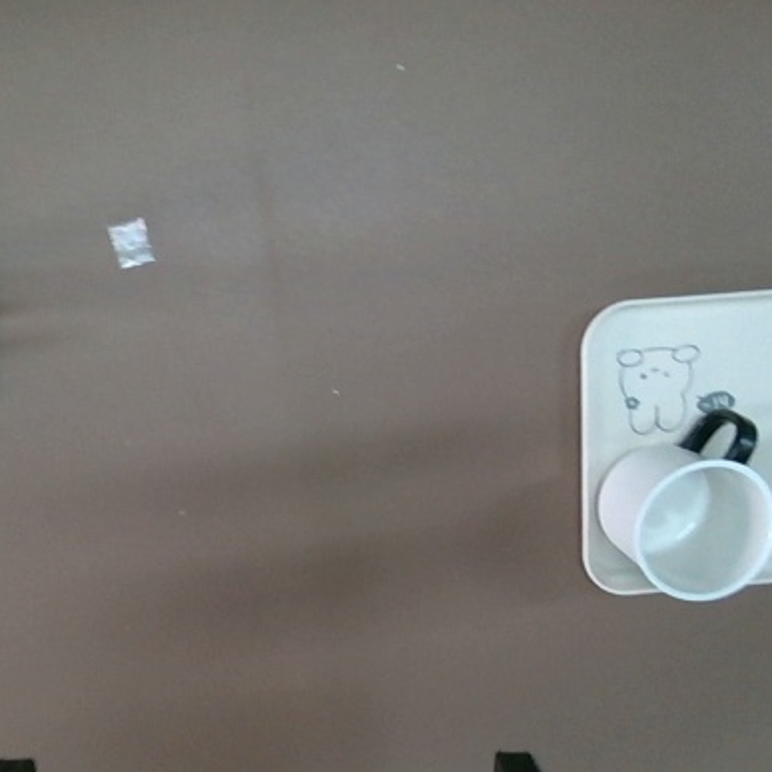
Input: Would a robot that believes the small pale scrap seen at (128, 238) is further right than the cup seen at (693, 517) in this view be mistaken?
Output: Yes
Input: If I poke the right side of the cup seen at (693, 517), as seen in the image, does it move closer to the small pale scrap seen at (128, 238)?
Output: Yes
